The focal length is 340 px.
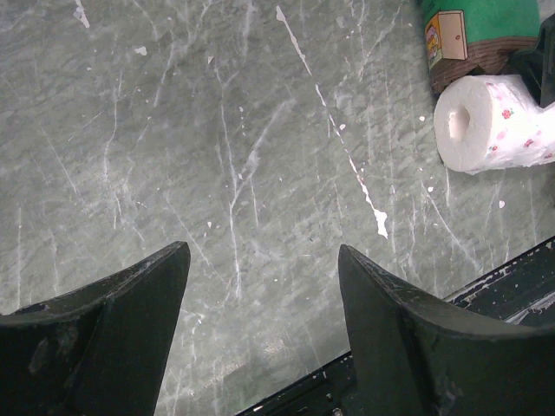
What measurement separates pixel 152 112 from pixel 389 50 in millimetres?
318

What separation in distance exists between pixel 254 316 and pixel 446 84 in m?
0.366

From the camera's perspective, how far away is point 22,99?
0.377m

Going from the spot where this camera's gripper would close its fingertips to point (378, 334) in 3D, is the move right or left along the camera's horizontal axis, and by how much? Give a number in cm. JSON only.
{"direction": "right", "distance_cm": 2.3}

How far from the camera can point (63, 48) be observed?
1.274 ft

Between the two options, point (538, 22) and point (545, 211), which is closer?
point (538, 22)

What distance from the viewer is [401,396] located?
0.217 ft

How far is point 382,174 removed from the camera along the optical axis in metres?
0.435

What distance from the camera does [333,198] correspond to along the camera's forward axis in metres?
0.423

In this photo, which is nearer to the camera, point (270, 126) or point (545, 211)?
point (270, 126)

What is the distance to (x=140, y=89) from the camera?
1.305 ft

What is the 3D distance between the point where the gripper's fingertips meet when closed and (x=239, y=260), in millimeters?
258

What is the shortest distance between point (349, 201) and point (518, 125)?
0.195 meters

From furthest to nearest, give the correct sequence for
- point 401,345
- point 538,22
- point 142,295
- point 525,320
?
point 525,320 → point 538,22 → point 142,295 → point 401,345

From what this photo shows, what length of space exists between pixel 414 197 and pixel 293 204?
16.1cm

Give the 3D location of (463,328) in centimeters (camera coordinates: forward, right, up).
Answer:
(6.1, 3.4, -2.1)

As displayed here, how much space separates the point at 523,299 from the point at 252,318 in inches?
14.21

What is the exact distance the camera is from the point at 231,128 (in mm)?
410

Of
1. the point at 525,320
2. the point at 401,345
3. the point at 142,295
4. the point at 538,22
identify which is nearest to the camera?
the point at 401,345

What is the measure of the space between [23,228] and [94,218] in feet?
0.244

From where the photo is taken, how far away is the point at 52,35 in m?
0.388

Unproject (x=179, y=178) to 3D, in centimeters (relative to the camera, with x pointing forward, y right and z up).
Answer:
(39.7, -11.3, 3.7)

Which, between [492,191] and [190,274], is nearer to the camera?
[190,274]

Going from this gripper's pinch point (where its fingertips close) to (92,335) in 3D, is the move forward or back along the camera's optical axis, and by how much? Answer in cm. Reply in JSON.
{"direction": "back", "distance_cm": 7.3}

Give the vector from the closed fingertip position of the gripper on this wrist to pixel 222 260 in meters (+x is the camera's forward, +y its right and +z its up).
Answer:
(0.248, -0.065, -0.040)

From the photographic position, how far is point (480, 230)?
449 millimetres

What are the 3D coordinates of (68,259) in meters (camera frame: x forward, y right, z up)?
(0.372, -0.231, -0.054)
